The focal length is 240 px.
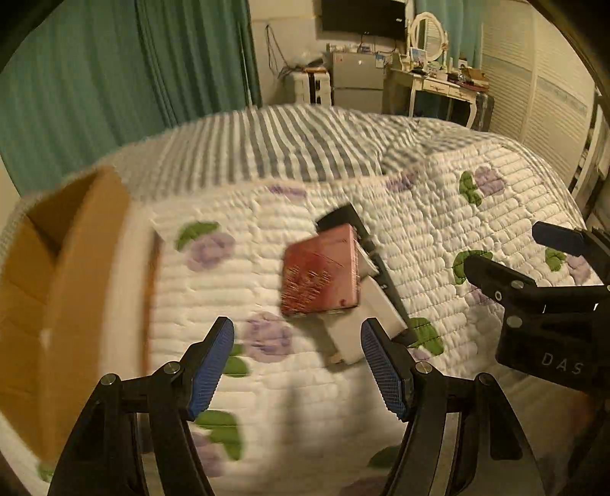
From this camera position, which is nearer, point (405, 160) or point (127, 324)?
point (127, 324)

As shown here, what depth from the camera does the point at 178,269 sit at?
8.18 inches

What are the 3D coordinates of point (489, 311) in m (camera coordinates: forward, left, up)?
(0.155, -0.177, -0.045)

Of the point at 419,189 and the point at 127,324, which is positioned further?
the point at 419,189

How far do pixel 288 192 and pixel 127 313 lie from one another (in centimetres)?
19.5

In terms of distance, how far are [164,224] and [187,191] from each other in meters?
0.051

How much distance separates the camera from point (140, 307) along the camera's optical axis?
0.160 m

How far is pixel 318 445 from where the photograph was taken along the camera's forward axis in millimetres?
131

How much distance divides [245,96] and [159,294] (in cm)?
210.7

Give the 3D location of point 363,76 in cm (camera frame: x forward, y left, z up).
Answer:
(125.9, -50.1, 134.5)

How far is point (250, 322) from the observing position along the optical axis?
188 mm

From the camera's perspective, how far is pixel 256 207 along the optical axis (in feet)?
0.771

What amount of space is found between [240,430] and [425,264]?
0.217 metres

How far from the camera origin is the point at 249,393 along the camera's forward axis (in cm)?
15.7

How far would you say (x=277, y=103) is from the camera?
5.605 ft

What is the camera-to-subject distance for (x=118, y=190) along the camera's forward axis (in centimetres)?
14.1

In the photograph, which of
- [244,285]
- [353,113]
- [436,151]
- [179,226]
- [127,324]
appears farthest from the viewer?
[353,113]

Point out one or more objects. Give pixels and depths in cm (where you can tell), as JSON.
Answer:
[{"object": "long black bar", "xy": [376, 263]}, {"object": "white flat box", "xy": [366, 313]}, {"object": "red-pink box", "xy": [322, 269], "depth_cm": 18.5}, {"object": "small fridge", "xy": [357, 76], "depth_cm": 126.2}, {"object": "open cardboard box", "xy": [46, 275]}, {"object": "dressing table", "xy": [439, 88], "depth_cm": 119.6}]
